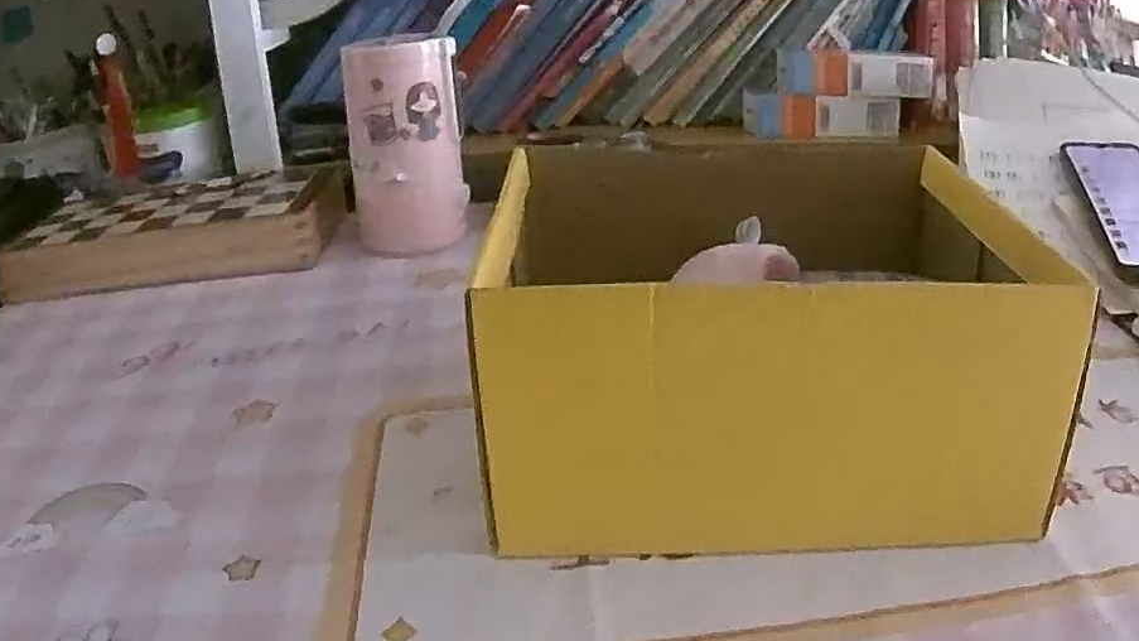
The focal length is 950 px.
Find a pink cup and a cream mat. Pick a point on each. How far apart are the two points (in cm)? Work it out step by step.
Pink cup: pixel (401, 145), depth ≈ 67.8 cm
Cream mat: pixel (809, 587), depth ≈ 36.4 cm
Difference in the image plane ≈ 34.6 cm
Depth difference = 67.8 - 36.4 = 31.4 cm
Distance = √(difference in the image plane² + depth difference²) = √(34.6² + 31.4²) = 46.7 cm
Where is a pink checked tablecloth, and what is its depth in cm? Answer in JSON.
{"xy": [178, 435], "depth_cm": 50.3}
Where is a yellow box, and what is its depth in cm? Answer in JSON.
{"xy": [777, 410], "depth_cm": 34.5}
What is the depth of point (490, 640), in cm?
35.2
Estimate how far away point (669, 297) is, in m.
0.324
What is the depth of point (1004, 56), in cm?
80.0
